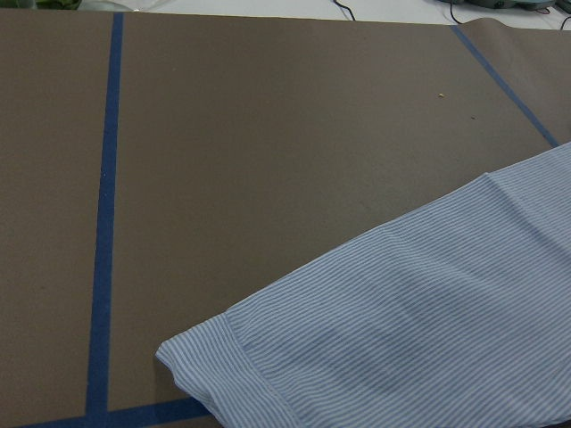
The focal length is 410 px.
Q: Range to the point at (x=307, y=106) (meters)?
A: about 0.375m
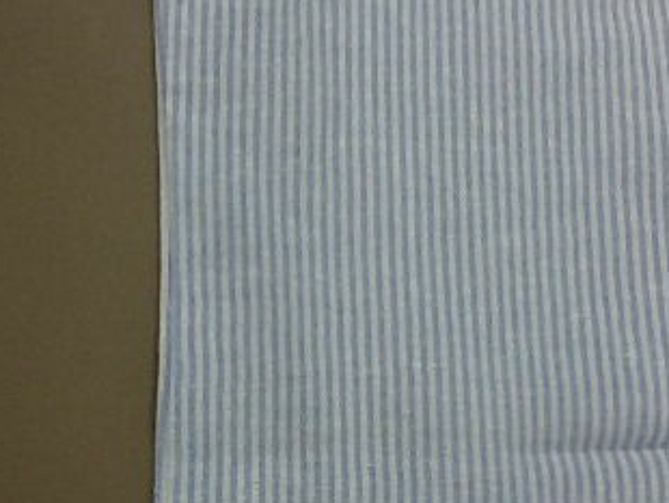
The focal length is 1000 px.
Q: Range to the point at (x=37, y=76) (meters)?
A: about 0.187m
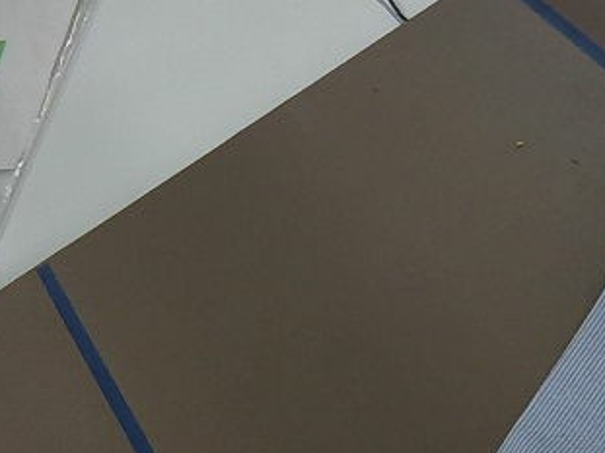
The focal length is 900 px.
Q: Range to the point at (x=325, y=86) (meters)?
A: about 0.675m
